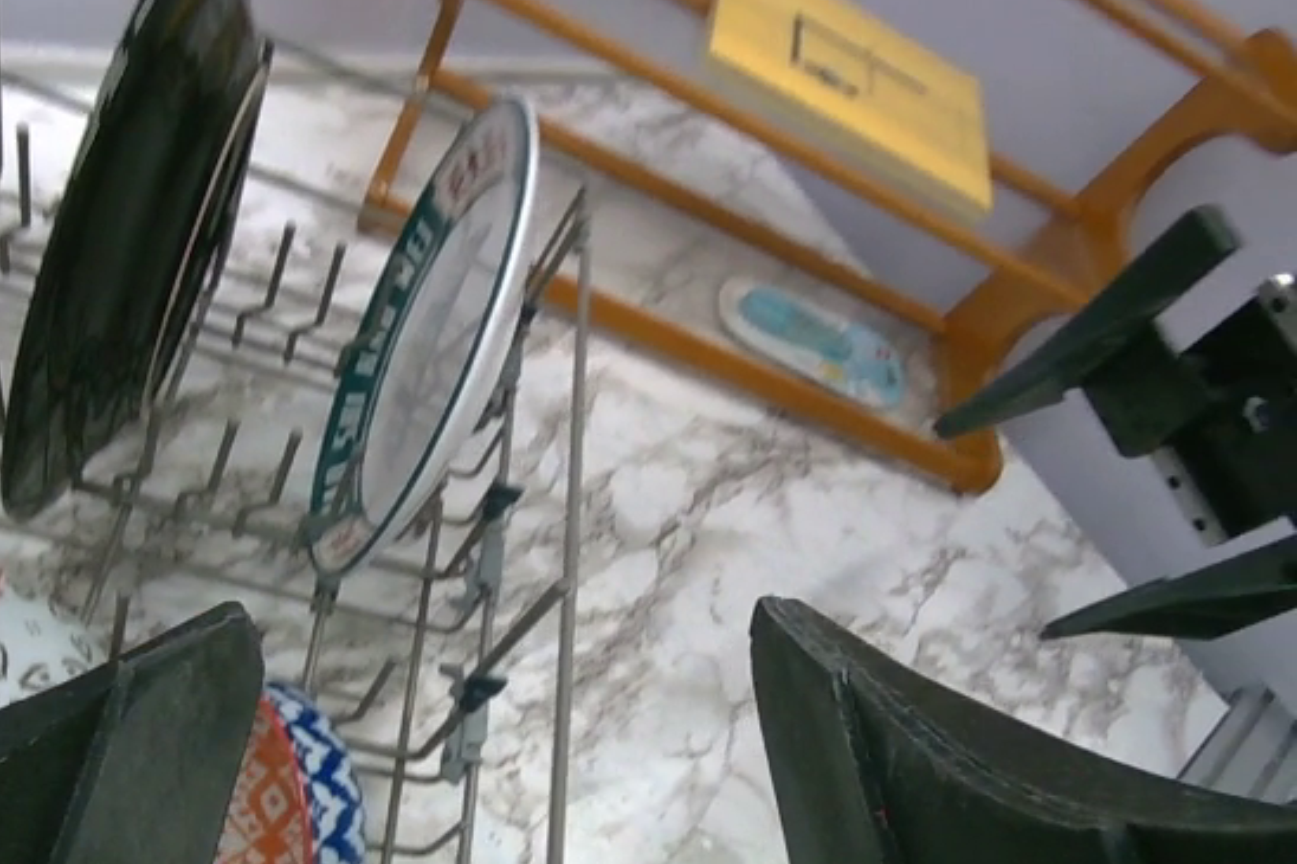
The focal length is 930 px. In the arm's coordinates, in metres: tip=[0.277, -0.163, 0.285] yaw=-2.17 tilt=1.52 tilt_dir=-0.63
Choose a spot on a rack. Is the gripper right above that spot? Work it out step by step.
Rack: pixel (178, 521)
Where the gripper would land: (313, 858)
Offset right in the image ≈ -0.060 m
Offset up in the image ≈ 0.177 m
Image right, in the arm's axes = (cos(yaw), sin(yaw)) = (cos(-2.17), sin(-2.17)) = (-0.564, -0.826)
Image up, in the arm's axes = (-sin(yaw), cos(yaw)) = (0.826, -0.564)
Move = offset right * image right + offset up * image up = -0.060 * (-0.564, -0.826) + 0.177 * (0.826, -0.564) = (0.180, -0.050) m
Target = tip + move = (0.277, -0.163) + (0.180, -0.050) = (0.457, -0.213) m
Distance to move = sqrt(0.180^2 + (-0.050)^2) = 0.187 m
Lined up (within 0.02 m)? 0.187 >= 0.02, so no
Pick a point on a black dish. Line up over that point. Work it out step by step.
Black dish: pixel (157, 173)
Where the gripper would land: (313, 858)
Offset right in the image ≈ -0.082 m
Offset up in the image ≈ 0.148 m
Image right, in the arm's axes = (cos(yaw), sin(yaw)) = (cos(-2.17), sin(-2.17)) = (-0.564, -0.826)
Image up, in the arm's axes = (-sin(yaw), cos(yaw)) = (0.826, -0.564)
Move = offset right * image right + offset up * image up = -0.082 * (-0.564, -0.826) + 0.148 * (0.826, -0.564) = (0.168, -0.016) m
Target = tip + move = (0.277, -0.163) + (0.168, -0.016) = (0.445, -0.179) m
Distance to move = sqrt(0.168^2 + (-0.016)^2) = 0.169 m
Lined up to begin with (within 0.02 m)? 0.169 >= 0.02, so no
